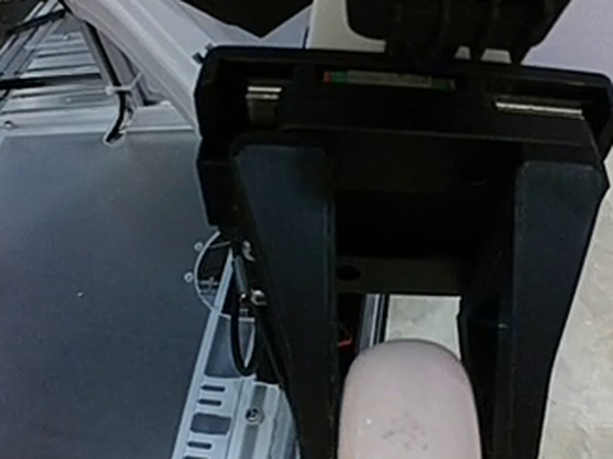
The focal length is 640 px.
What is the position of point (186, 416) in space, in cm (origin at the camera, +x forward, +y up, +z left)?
(44.0, -13.3, 8.8)

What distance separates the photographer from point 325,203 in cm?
12.3

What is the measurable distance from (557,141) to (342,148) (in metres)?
0.046

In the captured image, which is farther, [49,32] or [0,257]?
[49,32]

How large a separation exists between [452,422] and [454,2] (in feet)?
0.207

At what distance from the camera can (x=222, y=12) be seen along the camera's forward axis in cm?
24.3

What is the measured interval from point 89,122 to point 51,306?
9.35 inches

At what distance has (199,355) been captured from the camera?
47.0 centimetres

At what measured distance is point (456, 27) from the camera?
0.328 ft

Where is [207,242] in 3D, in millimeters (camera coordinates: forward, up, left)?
(536, -11, 84)

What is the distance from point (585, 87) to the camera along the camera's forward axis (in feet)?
0.457

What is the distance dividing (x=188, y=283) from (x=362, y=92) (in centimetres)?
40.1

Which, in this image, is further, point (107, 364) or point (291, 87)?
point (107, 364)

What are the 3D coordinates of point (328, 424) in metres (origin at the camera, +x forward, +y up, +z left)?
(0.112, -0.035, -0.003)

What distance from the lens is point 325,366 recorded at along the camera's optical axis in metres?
0.115

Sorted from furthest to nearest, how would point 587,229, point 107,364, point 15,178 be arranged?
point 15,178, point 107,364, point 587,229

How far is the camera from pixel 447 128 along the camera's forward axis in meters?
0.127

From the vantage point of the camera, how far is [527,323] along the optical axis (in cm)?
11.5

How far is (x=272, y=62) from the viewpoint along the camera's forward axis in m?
0.141

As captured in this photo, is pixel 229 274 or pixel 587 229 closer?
pixel 587 229

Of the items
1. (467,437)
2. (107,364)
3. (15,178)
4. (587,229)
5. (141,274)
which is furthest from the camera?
(15,178)

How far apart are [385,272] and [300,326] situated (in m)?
0.055

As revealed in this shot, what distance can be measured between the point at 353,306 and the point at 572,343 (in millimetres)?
158
